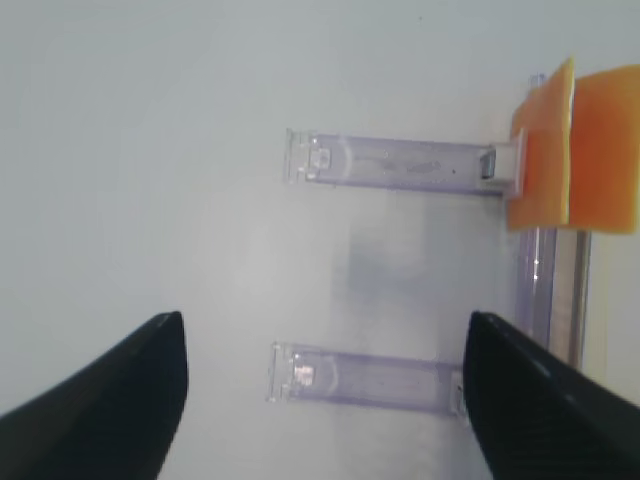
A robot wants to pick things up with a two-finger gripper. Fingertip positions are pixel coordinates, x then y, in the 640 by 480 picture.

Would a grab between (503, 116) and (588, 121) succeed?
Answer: Yes

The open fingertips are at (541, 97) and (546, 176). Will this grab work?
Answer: No

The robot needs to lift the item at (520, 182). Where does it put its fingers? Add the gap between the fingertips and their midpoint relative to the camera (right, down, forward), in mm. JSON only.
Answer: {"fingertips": [[502, 138], [585, 136]], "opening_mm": 44, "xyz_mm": [123, -45, 273]}

